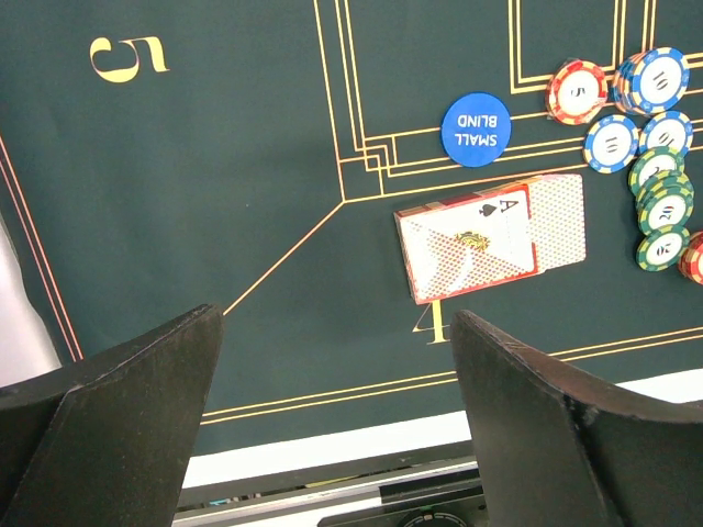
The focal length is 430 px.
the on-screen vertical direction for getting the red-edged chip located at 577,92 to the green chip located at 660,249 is down
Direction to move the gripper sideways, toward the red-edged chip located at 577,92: right.
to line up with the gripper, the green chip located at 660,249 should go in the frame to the left.
